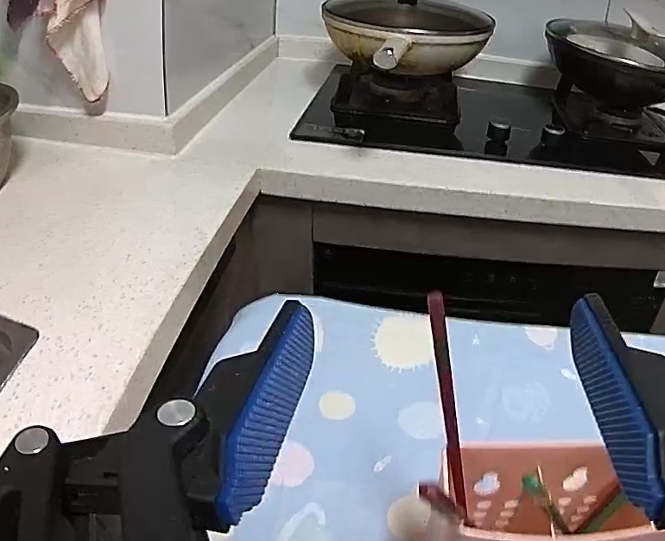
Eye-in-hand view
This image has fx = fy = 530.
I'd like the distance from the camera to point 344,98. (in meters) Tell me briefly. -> Point 344,98 is at a depth of 0.898 meters.
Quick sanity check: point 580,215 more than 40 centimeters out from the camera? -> Yes
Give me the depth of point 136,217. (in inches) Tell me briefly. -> From where the picture was taken, point 136,217 is about 24.3 inches away.
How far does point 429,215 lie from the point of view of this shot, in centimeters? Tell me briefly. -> The camera sees point 429,215 at a depth of 74.5 centimeters.
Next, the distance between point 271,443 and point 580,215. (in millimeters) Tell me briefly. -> A string stretched from point 271,443 to point 580,215 would measure 710 millimeters.
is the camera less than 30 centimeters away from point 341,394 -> No
